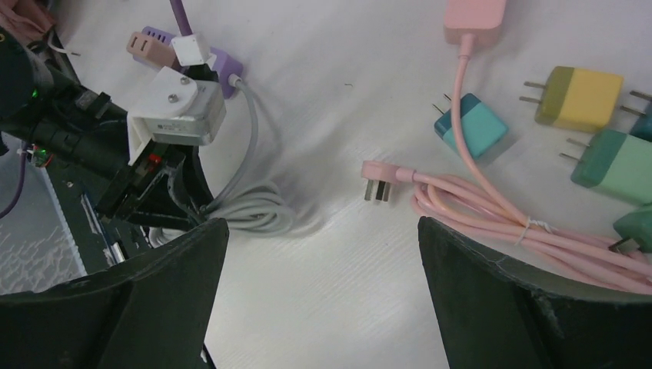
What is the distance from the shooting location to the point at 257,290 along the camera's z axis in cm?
35.6

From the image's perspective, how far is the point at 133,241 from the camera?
43.0 centimetres

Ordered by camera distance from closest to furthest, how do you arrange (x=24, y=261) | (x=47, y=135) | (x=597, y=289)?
1. (x=597, y=289)
2. (x=47, y=135)
3. (x=24, y=261)

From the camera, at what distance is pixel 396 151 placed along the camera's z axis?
0.319 m

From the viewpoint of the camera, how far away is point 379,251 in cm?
31.2

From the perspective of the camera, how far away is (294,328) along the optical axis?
1.097ft

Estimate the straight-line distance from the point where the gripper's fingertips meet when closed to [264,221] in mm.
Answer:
180

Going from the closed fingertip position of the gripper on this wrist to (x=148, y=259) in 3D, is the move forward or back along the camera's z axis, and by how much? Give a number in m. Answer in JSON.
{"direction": "back", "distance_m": 0.055}

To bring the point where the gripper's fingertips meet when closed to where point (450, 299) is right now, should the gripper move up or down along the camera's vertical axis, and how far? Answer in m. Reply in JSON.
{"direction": "down", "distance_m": 0.021}

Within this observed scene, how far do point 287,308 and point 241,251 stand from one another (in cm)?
8.1

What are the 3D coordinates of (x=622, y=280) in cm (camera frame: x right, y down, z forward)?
(20.0, 6.4, 22.1)

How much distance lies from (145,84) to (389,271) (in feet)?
1.358

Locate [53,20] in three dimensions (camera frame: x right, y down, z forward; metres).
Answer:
(-0.461, -0.281, 0.561)

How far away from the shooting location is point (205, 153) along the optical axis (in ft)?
1.336

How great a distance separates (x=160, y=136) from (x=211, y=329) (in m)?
0.251

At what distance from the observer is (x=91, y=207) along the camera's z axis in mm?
466

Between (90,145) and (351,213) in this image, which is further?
(351,213)

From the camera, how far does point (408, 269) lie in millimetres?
300

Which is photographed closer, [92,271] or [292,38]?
[292,38]

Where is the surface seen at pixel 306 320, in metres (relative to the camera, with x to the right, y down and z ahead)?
(-0.018, 0.135, 0.331)

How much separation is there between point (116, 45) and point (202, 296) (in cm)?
53.3

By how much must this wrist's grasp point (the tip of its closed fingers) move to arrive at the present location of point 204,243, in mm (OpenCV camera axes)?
(-42, 4, -28)

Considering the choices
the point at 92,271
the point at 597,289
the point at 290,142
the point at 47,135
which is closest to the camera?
the point at 597,289

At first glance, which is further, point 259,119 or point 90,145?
point 259,119

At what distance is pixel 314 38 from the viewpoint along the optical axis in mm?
370

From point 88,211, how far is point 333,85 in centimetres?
38.8

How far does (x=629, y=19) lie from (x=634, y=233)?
0.171 metres
